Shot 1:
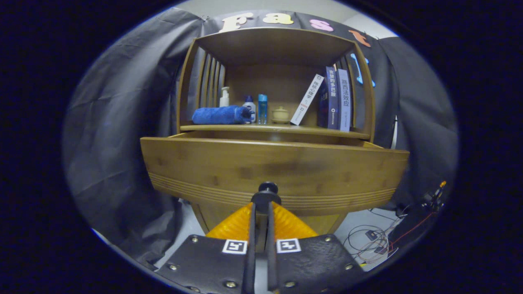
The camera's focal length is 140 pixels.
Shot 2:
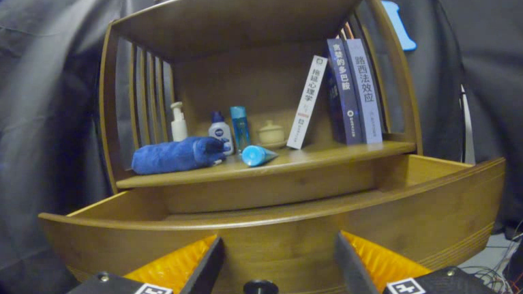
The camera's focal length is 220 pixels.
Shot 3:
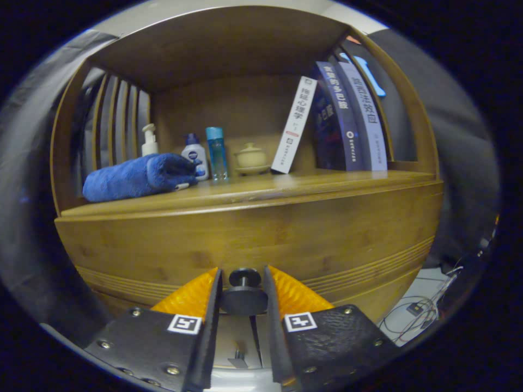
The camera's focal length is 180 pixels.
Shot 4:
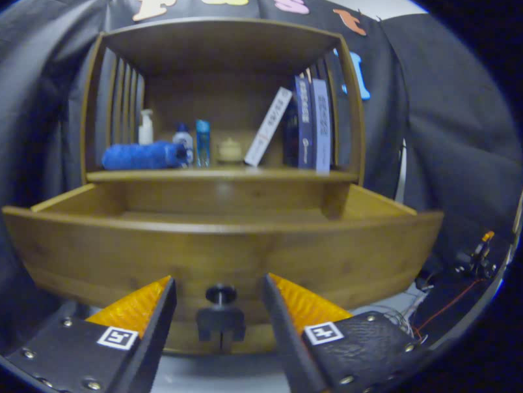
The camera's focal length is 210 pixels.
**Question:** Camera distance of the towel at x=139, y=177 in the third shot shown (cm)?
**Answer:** 19.0cm

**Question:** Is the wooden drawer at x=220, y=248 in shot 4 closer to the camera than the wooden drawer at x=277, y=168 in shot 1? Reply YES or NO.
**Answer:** YES

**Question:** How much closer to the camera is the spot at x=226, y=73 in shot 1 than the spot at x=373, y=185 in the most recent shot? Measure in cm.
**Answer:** 23.8cm

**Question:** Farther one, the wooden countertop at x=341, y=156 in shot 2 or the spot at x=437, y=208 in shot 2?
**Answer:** The wooden countertop at x=341, y=156 in shot 2

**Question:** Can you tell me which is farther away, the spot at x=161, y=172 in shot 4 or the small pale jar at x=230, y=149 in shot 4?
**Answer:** The small pale jar at x=230, y=149 in shot 4

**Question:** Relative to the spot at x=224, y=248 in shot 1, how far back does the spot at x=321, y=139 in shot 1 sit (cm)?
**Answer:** 29.6cm

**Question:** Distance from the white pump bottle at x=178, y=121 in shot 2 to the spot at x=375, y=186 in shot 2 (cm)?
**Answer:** 52.8cm

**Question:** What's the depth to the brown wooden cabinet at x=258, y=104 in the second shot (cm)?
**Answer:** 67.3cm

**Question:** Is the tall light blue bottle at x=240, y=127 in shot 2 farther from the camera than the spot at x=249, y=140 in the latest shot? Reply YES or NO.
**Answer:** NO

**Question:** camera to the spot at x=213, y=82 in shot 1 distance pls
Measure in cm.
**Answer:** 55.2cm

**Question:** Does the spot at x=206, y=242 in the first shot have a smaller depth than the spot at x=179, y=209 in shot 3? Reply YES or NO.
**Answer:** YES

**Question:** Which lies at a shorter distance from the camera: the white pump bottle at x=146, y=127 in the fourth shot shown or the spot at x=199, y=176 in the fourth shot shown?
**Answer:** The spot at x=199, y=176 in the fourth shot shown

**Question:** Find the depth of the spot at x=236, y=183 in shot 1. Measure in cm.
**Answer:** 18.3cm

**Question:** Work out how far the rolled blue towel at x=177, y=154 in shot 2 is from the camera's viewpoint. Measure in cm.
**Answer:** 39.1cm

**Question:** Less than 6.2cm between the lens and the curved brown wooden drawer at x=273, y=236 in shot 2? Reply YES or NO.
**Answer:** NO

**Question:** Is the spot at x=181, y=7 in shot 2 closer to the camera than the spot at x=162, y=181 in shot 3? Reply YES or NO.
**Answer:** NO

